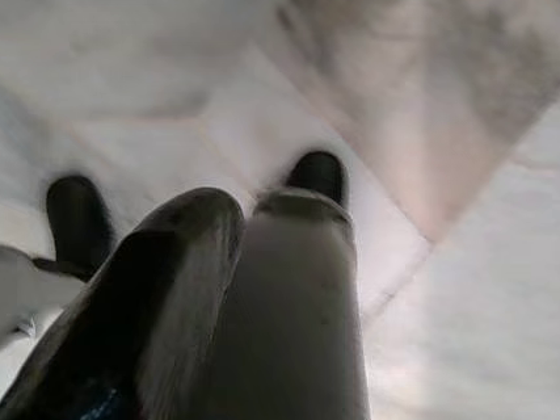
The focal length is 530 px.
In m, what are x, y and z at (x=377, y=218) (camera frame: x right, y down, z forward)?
(0.109, 0.009, 0.591)

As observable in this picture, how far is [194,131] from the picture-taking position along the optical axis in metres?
0.600

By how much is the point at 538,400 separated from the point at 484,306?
0.133 m

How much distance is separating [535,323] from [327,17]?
1.369ft

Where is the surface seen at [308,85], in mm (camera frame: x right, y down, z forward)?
(32, -137, 576)

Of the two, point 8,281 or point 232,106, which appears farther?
point 232,106

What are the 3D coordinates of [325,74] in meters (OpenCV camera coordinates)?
(0.050, -0.150, 0.571)

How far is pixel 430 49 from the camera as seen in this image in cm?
55.1

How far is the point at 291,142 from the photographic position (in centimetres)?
58.9

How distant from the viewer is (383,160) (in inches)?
22.79

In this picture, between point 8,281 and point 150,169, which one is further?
point 150,169

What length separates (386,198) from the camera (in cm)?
58.6

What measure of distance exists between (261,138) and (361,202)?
13.3 cm

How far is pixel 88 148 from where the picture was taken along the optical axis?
616 millimetres

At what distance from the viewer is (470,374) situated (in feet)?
2.003

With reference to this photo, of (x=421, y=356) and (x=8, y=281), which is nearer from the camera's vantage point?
(x=8, y=281)

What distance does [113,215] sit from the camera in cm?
62.9

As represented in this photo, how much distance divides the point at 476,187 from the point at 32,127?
1.668 feet

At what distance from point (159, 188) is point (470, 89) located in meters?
0.366

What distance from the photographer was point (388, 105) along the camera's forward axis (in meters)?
0.568

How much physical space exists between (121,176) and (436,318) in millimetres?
396
